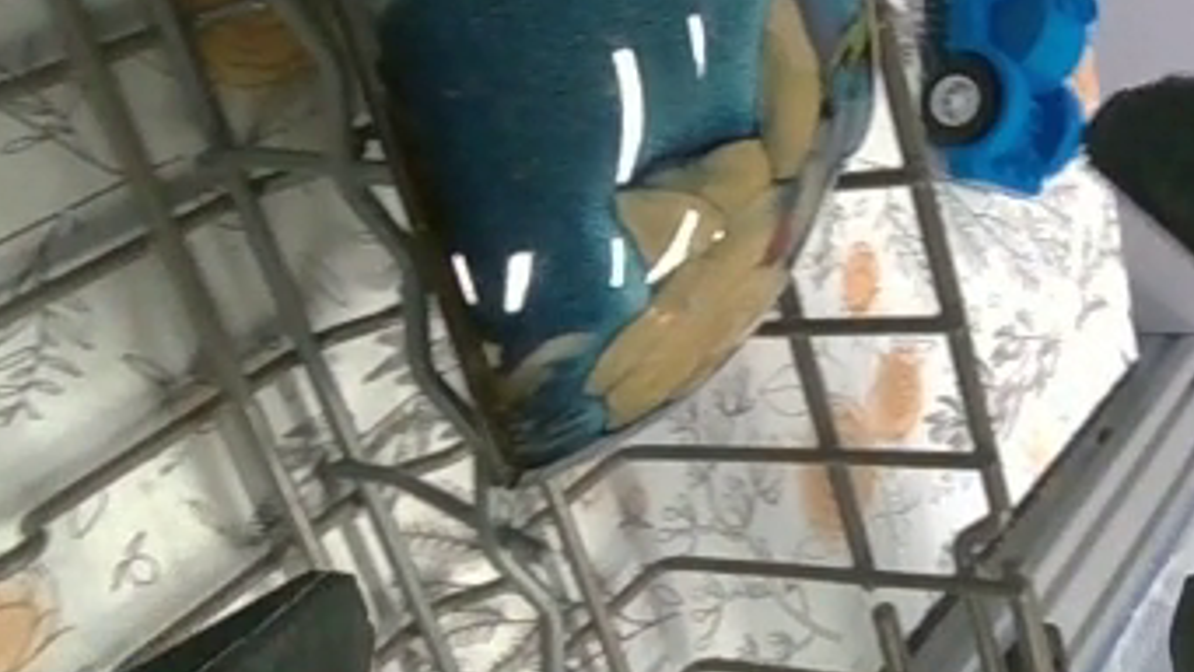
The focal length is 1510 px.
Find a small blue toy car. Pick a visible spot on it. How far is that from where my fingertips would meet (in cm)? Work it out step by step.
Where the fingertips would meet: at (776, 589), depth ≈ 14.9 cm
Small blue toy car: at (1013, 26), depth ≈ 45.7 cm
Ahead = object depth - fingertip depth = 45.7 - 14.9 = 30.8 cm
Right of the fingertips ≈ 6.8 cm
Down from the fingertips ≈ -13.2 cm
Straight-line distance = √(ahead² + right² + down²) = √(30.8² + 6.8² + (-13.2)²) = 34.2 cm
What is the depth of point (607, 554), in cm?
34.0
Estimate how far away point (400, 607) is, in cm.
28.9
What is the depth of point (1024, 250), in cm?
52.7
